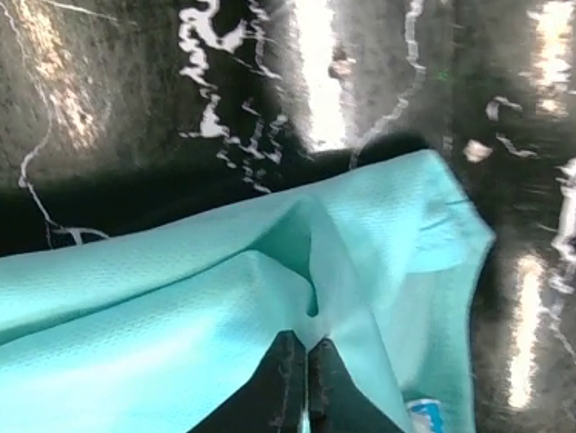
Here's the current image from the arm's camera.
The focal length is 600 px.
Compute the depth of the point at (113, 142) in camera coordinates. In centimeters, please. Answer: Around 16.1 cm.
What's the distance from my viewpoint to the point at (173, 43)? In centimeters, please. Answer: Somewhere near 15.0 cm.
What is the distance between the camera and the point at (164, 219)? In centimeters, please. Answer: Roughly 17.5 cm from the viewpoint.
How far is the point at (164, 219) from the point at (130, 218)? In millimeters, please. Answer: approx 9 mm
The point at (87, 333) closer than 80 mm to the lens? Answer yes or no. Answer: No
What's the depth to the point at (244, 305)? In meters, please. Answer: Roughly 0.156 m from the viewpoint.
